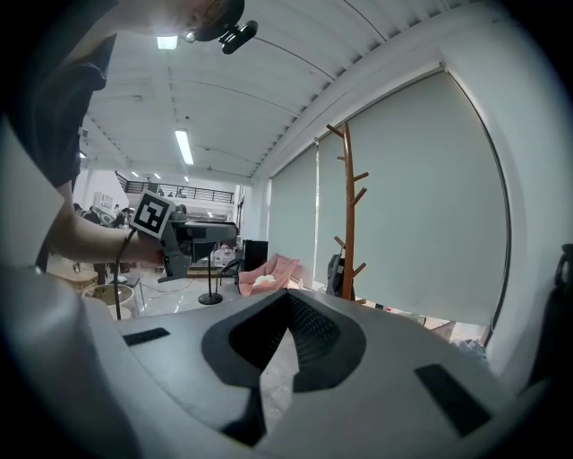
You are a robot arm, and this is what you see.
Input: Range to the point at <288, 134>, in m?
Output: approx. 2.109 m
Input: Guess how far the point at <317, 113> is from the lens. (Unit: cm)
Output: approx. 148.9 cm
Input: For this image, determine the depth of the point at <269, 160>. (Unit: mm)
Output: approx. 2878 mm
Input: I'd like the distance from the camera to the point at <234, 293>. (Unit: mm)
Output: approx. 2424 mm
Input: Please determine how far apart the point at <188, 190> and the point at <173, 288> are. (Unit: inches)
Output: approx. 117.0 in
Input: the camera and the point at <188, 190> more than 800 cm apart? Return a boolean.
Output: false
